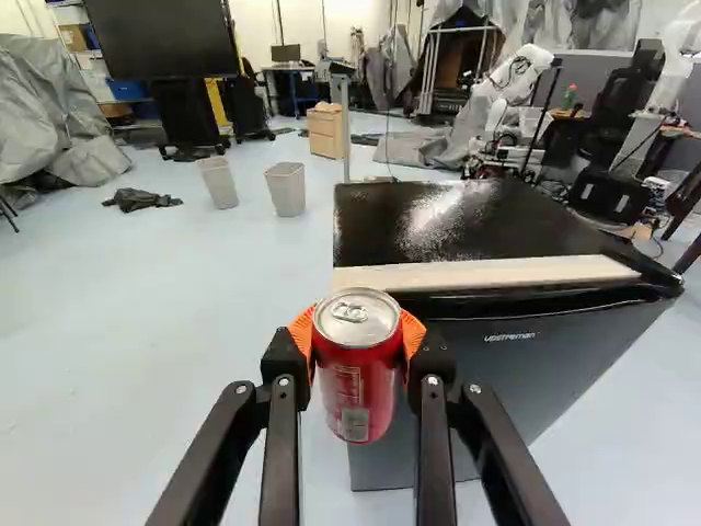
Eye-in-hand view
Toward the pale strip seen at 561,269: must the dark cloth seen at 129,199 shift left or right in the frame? Right.
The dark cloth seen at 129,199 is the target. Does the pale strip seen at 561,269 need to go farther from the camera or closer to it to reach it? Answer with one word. Farther.
